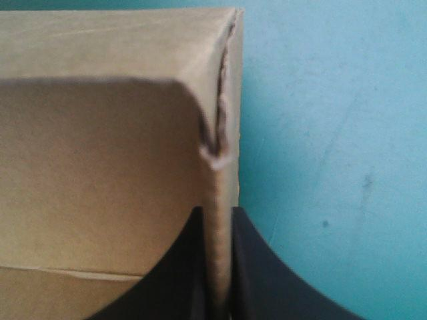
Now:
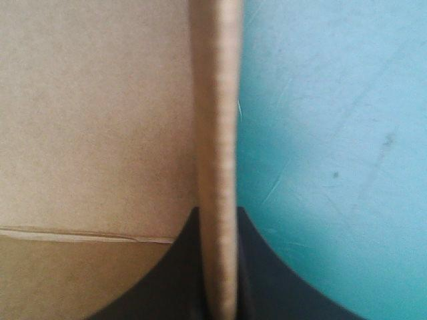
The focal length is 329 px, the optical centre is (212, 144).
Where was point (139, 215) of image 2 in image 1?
hidden
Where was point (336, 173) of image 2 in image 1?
[325, 222]
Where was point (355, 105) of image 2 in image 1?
[328, 154]
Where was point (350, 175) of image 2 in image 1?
[339, 221]
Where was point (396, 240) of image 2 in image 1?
[399, 279]
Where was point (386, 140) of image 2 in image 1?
[365, 182]
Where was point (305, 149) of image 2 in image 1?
[290, 203]
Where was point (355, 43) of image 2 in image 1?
[314, 98]
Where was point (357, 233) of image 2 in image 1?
[359, 278]
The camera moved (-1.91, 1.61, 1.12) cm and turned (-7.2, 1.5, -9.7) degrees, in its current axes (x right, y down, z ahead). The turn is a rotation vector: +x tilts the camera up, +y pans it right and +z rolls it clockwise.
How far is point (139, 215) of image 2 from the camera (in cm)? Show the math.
Same point in image 1: hidden, so can't triangulate
Estimated depth: about 19.8 cm
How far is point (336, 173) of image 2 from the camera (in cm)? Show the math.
Same point in image 1: (325, 222)
Lens distortion: small
Corrected for the turn = (325, 222) rotated by (7.2, -1.5, 9.7) degrees = (302, 196)
Shift in x = 302 - 336 = -34 px
Pixels from centre = 302 - 212 = 90 px
Depth = (focal length * move right - pixels from centre * move ahead) / shift = (329 * (-1.91) - 90 * 1.12) / (-34) = (-628.39 - 100.8) / (-34) = -729.19 / (-34) = 21.4 cm
